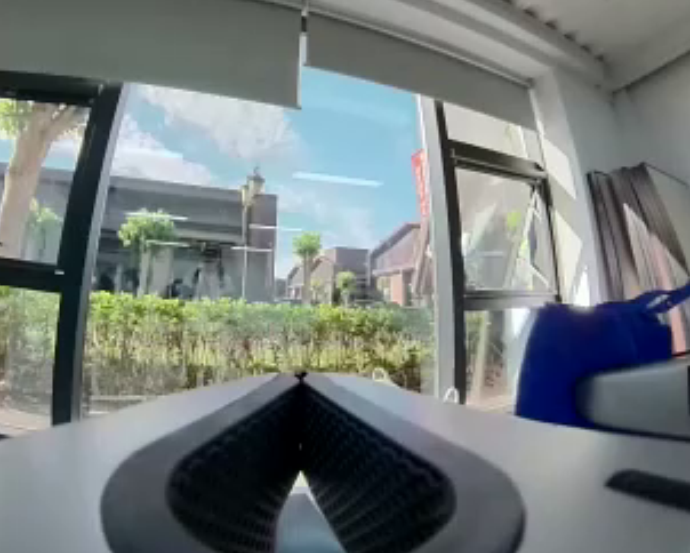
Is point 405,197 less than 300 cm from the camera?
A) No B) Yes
B)
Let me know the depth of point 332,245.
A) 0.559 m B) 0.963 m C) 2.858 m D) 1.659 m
D)
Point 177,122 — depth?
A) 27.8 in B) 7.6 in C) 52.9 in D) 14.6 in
C)
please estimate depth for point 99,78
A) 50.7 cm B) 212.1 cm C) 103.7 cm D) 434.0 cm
C)
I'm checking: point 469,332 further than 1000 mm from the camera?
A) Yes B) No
A)
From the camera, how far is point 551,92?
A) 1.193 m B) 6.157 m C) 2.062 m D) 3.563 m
C)
